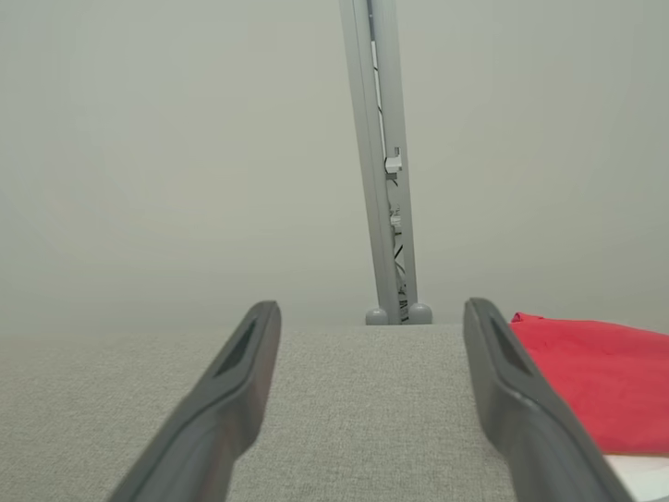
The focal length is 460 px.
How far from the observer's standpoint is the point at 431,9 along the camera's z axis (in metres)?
0.604

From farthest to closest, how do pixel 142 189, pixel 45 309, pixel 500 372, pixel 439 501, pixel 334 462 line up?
pixel 45 309 > pixel 142 189 > pixel 334 462 > pixel 439 501 > pixel 500 372

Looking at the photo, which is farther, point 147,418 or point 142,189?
point 142,189

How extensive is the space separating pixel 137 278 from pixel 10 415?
468 mm

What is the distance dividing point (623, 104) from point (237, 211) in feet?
1.915

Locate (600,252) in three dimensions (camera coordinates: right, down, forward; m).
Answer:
(0.403, 0.002, 0.664)

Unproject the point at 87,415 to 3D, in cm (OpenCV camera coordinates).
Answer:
(-19.6, 13.1, 36.5)

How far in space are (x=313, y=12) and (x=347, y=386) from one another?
0.513 metres

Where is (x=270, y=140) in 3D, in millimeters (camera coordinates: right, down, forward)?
(-97, -165, 703)

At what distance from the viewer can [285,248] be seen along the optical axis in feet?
2.491

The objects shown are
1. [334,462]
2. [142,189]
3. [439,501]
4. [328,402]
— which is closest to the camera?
[439,501]

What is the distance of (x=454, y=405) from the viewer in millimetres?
313

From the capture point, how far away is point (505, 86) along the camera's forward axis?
61.5 centimetres

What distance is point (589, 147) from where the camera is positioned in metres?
0.618

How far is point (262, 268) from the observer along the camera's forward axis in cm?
77.9

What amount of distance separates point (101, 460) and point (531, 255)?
2.018 ft

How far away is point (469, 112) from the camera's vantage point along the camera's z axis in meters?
0.638

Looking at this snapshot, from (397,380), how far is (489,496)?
4.96 inches

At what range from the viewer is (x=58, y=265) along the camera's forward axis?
0.858m

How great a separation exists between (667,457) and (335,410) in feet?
0.674

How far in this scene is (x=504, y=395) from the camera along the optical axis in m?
0.076

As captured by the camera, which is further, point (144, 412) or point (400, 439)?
point (144, 412)

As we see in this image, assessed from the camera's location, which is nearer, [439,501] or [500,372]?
[500,372]
